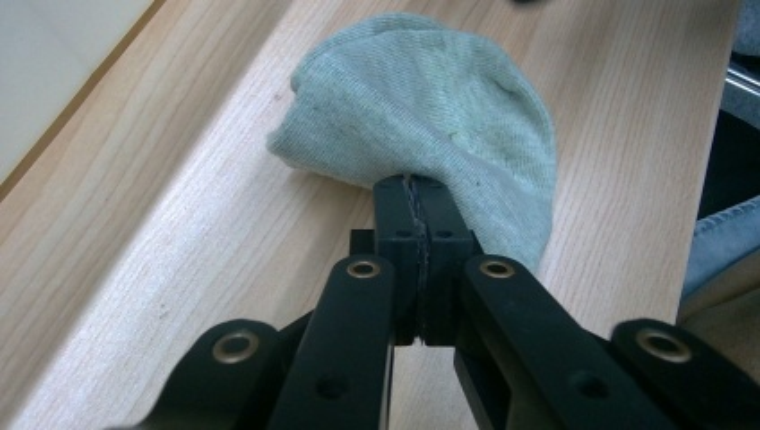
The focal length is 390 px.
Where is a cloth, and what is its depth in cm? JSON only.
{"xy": [397, 77], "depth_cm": 10.5}
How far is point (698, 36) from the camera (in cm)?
16.8
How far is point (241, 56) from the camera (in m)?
0.146
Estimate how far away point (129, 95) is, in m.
0.138
